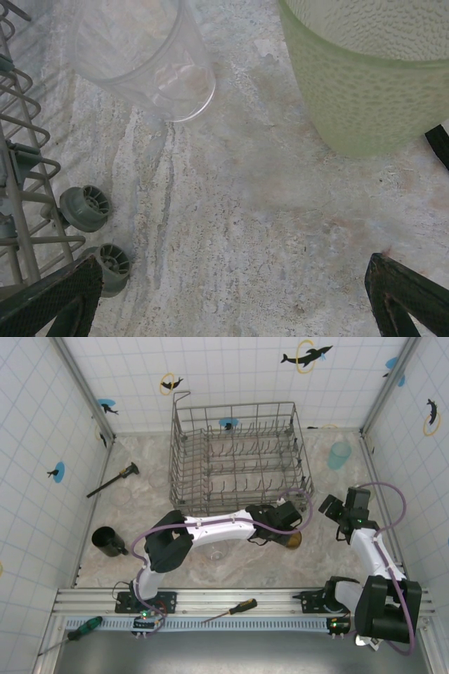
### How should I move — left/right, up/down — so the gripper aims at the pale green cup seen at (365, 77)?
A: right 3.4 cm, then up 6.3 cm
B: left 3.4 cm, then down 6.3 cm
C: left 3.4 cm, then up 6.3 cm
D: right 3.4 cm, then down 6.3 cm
A: right 3.4 cm, then up 6.3 cm

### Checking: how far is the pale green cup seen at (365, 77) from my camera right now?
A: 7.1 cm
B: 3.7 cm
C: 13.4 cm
A: 7.1 cm

